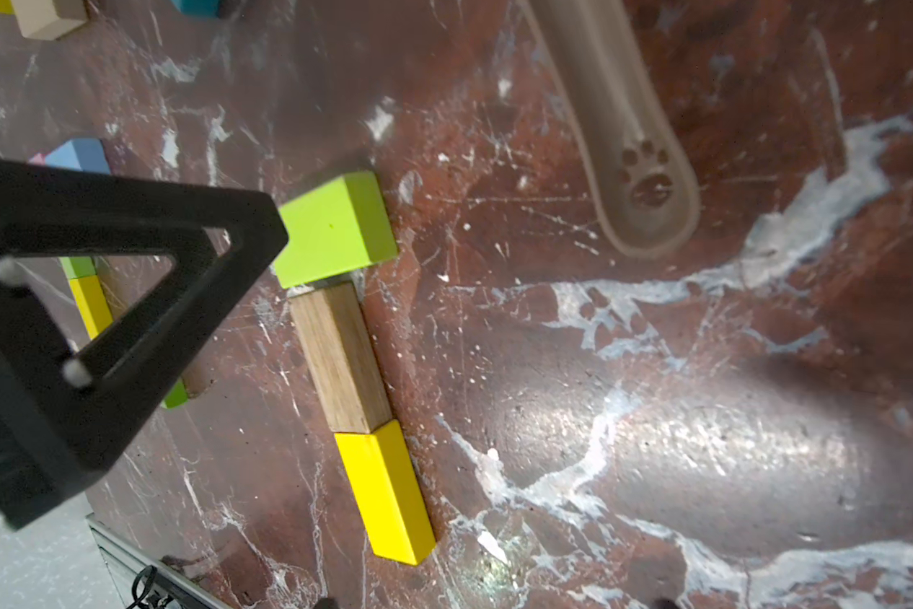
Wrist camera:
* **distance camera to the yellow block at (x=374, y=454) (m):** 0.210
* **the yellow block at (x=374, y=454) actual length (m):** 0.059
